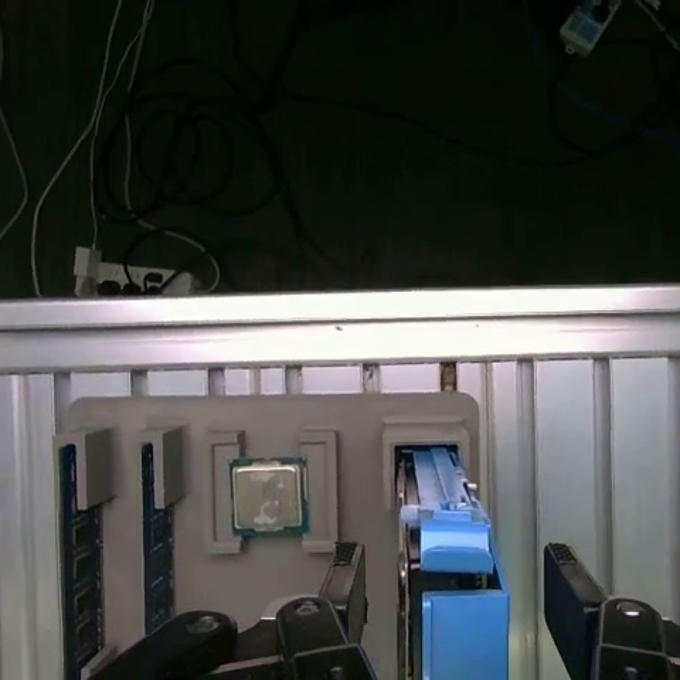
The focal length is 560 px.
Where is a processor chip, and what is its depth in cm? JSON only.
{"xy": [268, 488], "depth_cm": 26.7}
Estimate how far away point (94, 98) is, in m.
1.116
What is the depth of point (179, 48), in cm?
111.1
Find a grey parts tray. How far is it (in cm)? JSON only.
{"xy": [336, 439], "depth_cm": 27.2}
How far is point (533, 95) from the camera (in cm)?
111.3
